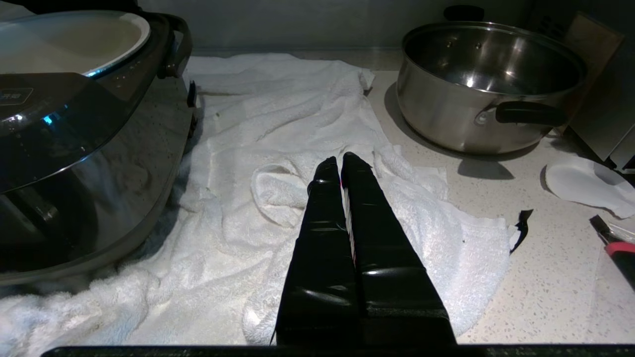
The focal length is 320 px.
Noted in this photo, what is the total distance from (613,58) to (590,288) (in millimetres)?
305

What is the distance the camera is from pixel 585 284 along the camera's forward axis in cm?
32.8

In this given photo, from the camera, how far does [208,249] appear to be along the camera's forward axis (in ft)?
1.100

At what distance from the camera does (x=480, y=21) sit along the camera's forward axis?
535 mm

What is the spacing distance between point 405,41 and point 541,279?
364mm

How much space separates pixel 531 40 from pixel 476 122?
217mm

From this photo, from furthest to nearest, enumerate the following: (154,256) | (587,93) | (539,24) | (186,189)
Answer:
(539,24)
(587,93)
(186,189)
(154,256)

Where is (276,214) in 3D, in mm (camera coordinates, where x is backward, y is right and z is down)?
(-364, -48, 39)

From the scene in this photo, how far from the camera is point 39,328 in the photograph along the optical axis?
0.913 ft

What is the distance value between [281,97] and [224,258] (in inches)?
11.80

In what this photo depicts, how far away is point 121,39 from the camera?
0.410 meters

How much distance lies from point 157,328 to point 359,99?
0.434 m

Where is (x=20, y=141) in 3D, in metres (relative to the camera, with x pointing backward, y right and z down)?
(-0.199, -0.187, -0.025)

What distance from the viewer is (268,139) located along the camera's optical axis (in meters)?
0.472

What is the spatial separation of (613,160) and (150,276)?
0.577 m

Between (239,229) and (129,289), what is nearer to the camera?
(129,289)

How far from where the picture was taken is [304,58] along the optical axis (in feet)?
2.084

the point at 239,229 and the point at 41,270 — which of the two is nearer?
the point at 41,270

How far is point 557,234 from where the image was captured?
37.2 cm

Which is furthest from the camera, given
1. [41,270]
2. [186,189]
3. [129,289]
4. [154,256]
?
[186,189]

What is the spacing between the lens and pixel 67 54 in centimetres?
42.9

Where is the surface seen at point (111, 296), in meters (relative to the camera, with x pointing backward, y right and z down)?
(-0.294, -0.192, 0.108)

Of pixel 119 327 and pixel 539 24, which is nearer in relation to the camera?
pixel 119 327
